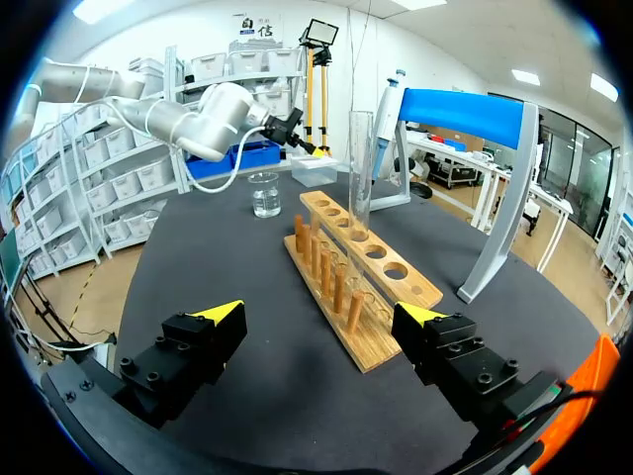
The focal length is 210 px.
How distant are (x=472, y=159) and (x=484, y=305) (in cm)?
167.5

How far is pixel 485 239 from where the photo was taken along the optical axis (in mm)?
344

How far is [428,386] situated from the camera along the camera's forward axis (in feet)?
0.46

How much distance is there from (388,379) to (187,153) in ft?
7.47

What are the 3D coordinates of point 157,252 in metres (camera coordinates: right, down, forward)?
(-0.330, 0.044, 0.326)

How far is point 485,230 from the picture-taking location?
5.797 ft

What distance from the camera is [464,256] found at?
0.996 ft

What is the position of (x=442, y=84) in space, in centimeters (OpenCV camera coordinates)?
(223.8, -269.0, 262.8)

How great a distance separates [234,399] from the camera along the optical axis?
0.449ft

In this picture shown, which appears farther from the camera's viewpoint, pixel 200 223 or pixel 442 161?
pixel 442 161

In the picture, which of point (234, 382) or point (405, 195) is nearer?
point (234, 382)

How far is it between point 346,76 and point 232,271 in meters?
2.68

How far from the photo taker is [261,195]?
405 millimetres

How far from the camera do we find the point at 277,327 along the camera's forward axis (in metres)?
0.22

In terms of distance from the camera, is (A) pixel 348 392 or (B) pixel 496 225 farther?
(B) pixel 496 225

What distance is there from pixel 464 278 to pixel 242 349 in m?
0.32

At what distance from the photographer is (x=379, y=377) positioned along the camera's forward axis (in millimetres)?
159

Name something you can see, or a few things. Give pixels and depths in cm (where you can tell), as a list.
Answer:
- rack (346, 268)
- test tube (361, 168): 16.8 cm
